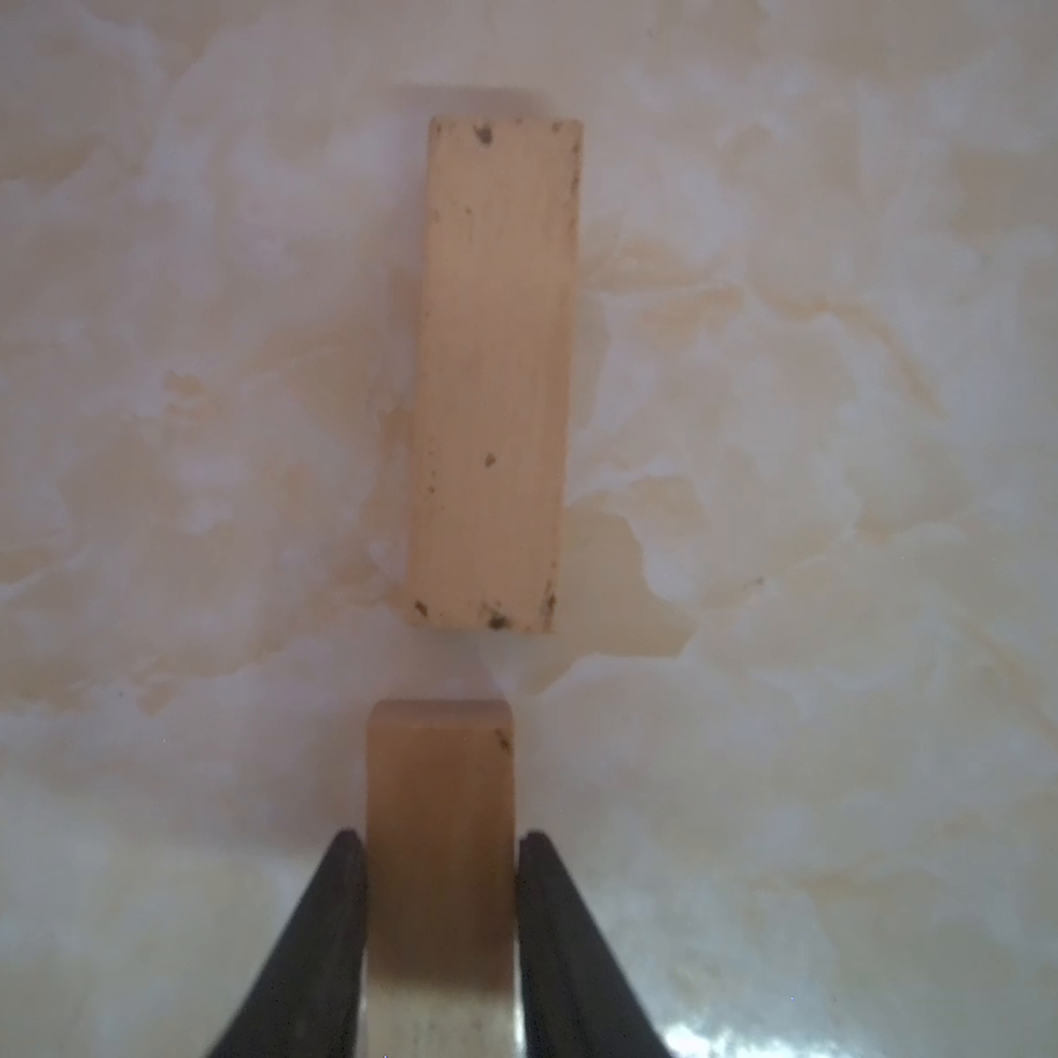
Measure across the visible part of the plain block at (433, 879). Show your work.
Actual span ≈ 2.1 cm
Edge pixels: (368, 879), (513, 879)
Span in pixels = 513 − 368 = 145 px
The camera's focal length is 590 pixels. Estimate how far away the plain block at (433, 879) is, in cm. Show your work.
Depth = focal length × actual span / span in pixels = 590 × 2.1 / 145 = 8.5 cm
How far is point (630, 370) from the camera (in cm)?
10.6
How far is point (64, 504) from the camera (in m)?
0.110
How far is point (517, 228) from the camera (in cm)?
9.2
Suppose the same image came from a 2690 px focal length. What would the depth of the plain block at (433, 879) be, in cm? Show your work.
Depth = focal length × actual span / span in pixels = 2690 × 2.1 / 145 = 39.0 cm
